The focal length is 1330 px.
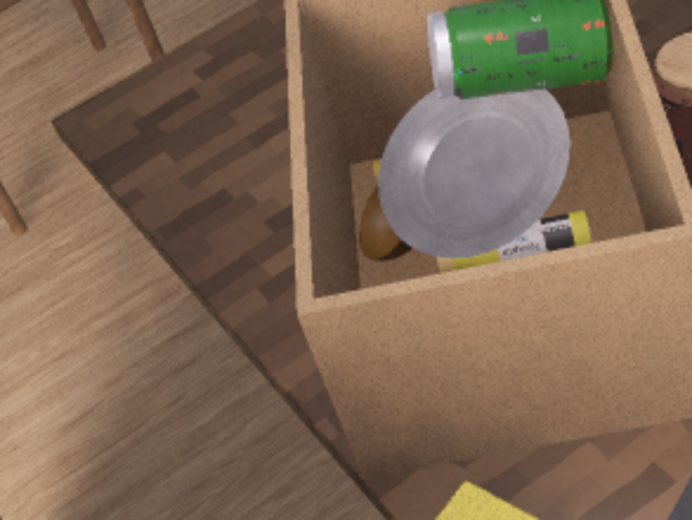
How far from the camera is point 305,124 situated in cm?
113.0

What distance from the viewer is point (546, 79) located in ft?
3.80

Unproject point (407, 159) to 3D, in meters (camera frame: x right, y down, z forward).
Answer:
(0.058, -0.094, 1.248)

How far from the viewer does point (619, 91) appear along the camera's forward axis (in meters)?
1.22

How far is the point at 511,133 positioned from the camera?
1213 millimetres

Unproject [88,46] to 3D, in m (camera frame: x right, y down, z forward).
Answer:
(-0.557, -0.464, 2.896)

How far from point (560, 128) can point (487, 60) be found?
0.10 meters

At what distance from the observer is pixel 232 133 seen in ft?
4.86

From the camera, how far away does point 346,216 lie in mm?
1277

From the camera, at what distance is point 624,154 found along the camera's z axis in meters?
1.30

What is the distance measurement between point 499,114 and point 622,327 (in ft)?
0.96

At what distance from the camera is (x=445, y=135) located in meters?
1.25

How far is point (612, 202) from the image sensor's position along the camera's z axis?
1277 mm

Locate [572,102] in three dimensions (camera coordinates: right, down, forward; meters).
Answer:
(0.232, -0.161, 1.352)
